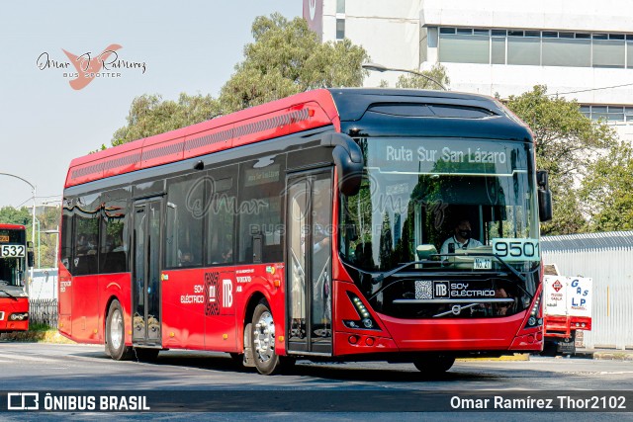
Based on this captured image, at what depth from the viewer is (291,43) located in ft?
188

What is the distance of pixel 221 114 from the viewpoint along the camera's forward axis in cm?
5525

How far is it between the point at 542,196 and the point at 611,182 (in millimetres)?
36498

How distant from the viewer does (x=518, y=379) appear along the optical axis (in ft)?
52.5

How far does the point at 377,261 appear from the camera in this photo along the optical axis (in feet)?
48.2

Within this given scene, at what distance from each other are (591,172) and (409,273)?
4507 centimetres

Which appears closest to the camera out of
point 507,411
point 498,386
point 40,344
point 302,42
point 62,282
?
point 507,411

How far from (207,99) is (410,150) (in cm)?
4380

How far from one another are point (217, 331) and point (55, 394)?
5360 millimetres

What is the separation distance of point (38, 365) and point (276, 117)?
591 cm

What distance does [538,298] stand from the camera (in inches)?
606

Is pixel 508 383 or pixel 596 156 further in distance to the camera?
pixel 596 156

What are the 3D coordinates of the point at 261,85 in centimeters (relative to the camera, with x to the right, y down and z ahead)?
(-233, -533, 5356)

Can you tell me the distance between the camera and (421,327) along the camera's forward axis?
48.3 ft

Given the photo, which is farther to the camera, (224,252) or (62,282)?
(62,282)

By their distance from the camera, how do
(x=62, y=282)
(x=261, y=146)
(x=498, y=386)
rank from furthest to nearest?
(x=62, y=282), (x=261, y=146), (x=498, y=386)

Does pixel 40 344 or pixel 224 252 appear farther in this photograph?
pixel 40 344

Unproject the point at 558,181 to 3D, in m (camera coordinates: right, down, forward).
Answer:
(11.25, -1.38, 58.72)

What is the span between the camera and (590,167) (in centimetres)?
5394

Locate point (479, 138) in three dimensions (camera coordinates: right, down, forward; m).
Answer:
(1.97, -0.87, 15.28)

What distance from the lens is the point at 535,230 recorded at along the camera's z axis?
1530 cm

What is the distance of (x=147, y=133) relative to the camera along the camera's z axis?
6331 centimetres

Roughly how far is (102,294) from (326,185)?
28.7ft
